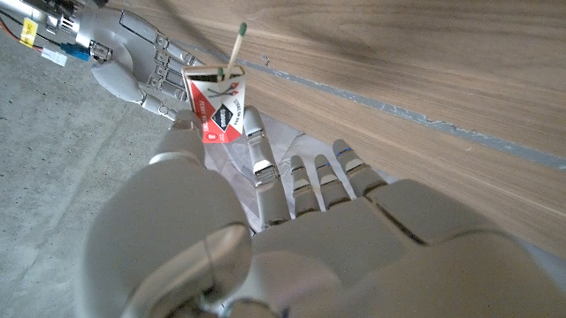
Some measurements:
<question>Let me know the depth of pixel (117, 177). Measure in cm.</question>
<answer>roughly 79.0 cm</answer>
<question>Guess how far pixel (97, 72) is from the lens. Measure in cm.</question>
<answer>roughly 27.0 cm</answer>
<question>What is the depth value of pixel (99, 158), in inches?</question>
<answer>roughly 28.3 in</answer>
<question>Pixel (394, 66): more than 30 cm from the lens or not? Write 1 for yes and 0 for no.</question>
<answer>0</answer>
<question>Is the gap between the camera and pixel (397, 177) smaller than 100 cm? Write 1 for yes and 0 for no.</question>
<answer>1</answer>
